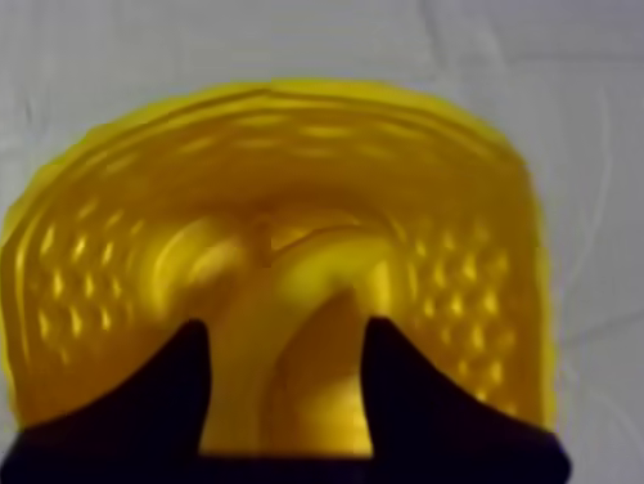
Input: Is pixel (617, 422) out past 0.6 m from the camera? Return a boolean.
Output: false
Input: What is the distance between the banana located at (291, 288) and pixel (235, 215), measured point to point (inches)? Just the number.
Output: 1.8
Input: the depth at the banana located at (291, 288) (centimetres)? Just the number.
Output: 24.5
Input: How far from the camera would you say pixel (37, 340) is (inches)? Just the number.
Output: 6.0
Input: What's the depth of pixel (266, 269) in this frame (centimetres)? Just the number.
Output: 24.6
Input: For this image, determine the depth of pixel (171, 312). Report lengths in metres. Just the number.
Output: 0.241
